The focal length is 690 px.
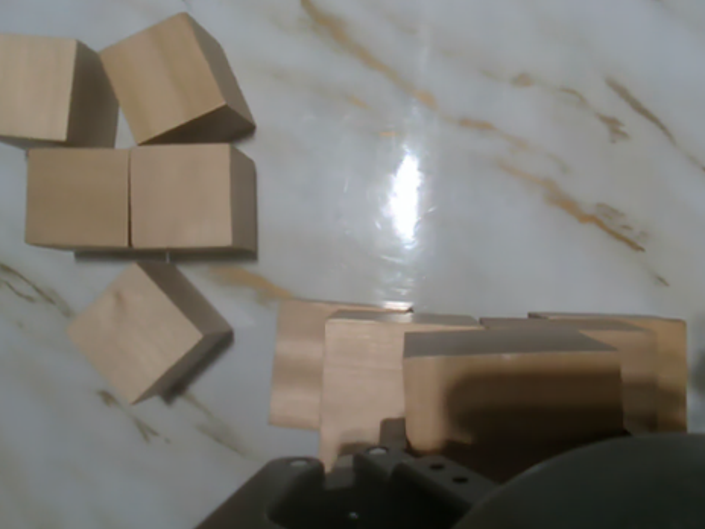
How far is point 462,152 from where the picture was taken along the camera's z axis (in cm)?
36.7

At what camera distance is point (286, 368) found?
0.32m

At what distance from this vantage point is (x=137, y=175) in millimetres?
335

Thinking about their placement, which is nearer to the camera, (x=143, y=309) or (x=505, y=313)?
(x=143, y=309)

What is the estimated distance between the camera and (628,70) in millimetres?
359

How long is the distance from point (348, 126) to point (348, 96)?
17 millimetres

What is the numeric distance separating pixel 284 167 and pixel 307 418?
5.50 inches

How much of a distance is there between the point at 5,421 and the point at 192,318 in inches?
5.47

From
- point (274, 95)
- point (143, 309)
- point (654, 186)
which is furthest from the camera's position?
point (274, 95)

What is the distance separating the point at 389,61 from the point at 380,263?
11.0cm

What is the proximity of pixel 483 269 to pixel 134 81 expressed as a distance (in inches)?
7.83

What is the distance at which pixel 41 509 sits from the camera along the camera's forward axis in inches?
15.16

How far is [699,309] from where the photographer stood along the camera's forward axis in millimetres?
351

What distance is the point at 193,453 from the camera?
14.86 inches

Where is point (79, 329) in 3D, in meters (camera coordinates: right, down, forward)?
(-0.130, 0.031, 0.335)

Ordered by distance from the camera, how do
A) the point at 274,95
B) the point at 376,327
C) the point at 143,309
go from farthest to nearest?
the point at 274,95, the point at 143,309, the point at 376,327

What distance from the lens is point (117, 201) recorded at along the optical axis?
0.34 metres

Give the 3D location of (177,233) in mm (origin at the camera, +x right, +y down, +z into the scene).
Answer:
(-84, -15, 333)

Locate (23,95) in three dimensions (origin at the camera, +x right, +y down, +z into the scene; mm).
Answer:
(-160, -82, 344)

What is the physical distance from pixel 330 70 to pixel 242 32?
5.3cm

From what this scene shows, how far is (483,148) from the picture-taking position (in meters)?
0.37

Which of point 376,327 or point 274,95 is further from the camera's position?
point 274,95
